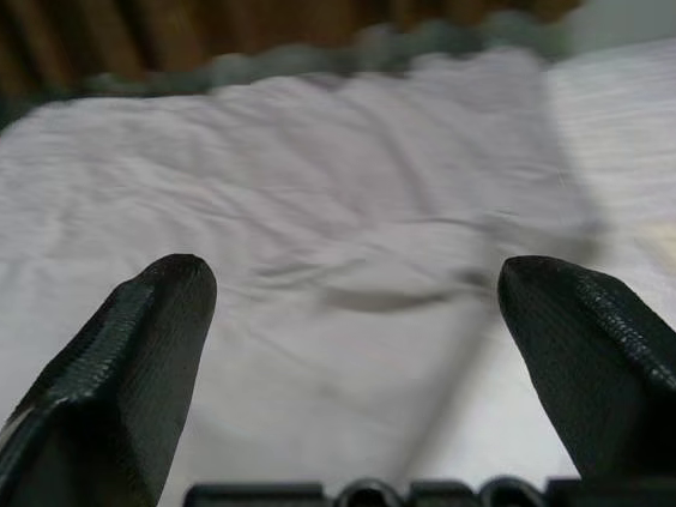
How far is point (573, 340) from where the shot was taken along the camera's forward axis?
76 millimetres

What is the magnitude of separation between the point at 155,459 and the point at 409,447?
0.33m

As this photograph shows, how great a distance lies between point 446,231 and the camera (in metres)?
0.48

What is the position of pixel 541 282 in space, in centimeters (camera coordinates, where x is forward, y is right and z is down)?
(8.7, 3.6, 0.5)

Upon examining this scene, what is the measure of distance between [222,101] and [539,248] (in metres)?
0.83

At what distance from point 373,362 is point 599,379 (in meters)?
0.34

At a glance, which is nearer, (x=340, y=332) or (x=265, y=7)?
(x=340, y=332)

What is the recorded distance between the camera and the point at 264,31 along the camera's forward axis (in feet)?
3.45

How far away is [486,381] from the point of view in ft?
1.39

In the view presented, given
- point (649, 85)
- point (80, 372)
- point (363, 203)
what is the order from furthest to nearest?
point (649, 85) > point (363, 203) > point (80, 372)

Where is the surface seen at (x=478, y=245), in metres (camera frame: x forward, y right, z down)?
(0.468, 0.135, -0.008)

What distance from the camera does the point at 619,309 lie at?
7.2 cm

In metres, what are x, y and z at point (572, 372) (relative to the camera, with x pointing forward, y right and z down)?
(0.076, 0.036, 0.018)

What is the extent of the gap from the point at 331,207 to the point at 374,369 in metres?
0.32

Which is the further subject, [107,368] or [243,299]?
[243,299]

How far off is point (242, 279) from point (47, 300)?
284 mm

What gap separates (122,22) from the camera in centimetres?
103.4

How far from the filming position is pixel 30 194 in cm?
85.7

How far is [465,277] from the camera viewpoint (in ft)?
1.43

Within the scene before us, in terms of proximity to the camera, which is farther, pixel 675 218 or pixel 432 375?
pixel 675 218

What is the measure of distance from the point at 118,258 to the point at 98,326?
0.65 m

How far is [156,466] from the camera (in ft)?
0.23

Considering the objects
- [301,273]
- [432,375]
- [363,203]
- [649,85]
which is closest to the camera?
[432,375]
